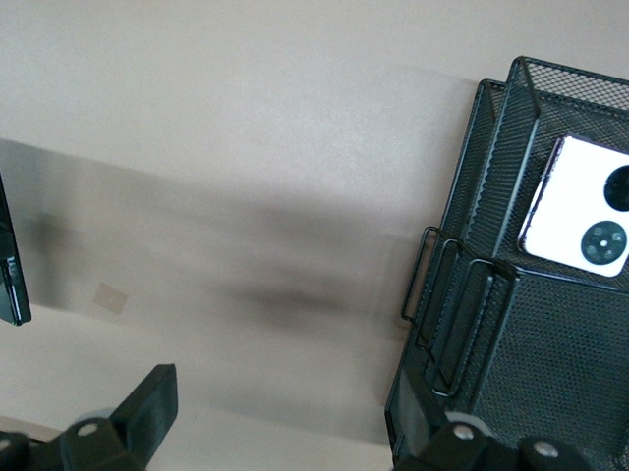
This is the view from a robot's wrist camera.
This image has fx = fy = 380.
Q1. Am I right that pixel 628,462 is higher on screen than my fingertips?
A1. no

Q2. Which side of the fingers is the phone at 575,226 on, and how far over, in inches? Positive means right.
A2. 7.6

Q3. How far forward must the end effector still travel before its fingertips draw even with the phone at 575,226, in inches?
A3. 4.2

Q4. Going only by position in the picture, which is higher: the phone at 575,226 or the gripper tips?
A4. the phone at 575,226

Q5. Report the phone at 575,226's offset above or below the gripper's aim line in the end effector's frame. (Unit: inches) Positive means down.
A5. -2.2

